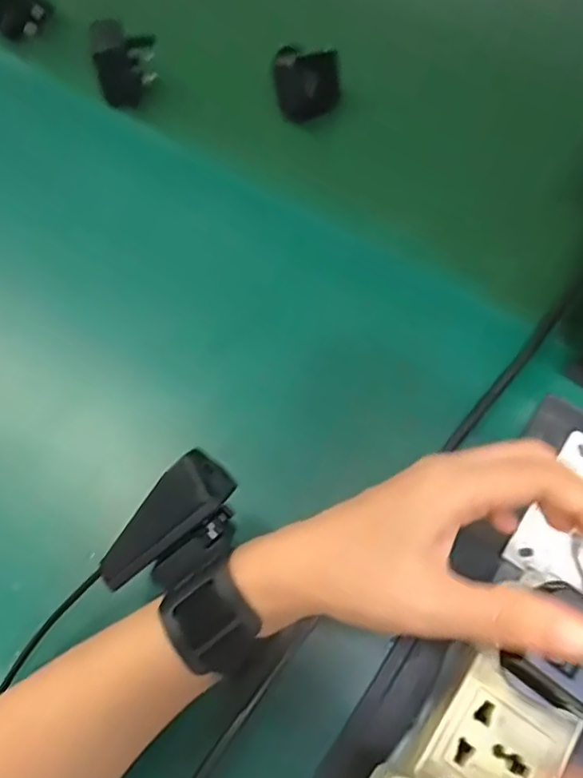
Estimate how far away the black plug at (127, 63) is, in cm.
45.1
